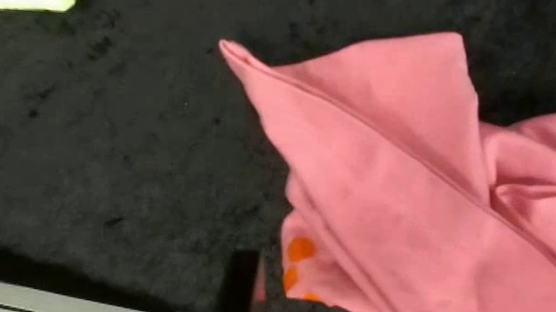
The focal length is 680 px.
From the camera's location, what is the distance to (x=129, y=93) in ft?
0.94

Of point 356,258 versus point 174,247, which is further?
point 174,247

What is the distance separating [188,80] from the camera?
28.6 centimetres

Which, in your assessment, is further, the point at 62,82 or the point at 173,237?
the point at 173,237

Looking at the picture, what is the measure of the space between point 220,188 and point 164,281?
5.9 centimetres

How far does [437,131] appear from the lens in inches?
10.45

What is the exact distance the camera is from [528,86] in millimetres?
288

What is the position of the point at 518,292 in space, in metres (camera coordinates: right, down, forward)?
(0.092, 0.053, 0.256)

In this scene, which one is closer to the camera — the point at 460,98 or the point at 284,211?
the point at 460,98

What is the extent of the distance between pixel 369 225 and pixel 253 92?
6.9 cm

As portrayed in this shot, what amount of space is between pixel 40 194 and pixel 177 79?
84mm

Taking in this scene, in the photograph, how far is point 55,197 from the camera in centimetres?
31.1

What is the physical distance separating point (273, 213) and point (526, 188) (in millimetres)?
113

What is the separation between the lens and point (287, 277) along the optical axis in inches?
10.94

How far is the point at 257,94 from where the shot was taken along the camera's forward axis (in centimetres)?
26.8

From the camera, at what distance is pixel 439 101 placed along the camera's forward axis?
26.5 centimetres

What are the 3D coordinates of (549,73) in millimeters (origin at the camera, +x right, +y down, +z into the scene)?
(115, -35, 286)

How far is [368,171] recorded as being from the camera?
0.861 ft

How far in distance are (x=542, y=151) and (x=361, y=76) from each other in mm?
80

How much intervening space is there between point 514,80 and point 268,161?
0.11 m

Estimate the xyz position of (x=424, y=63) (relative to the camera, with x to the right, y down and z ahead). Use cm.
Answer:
(5.7, -3.6, 26.6)
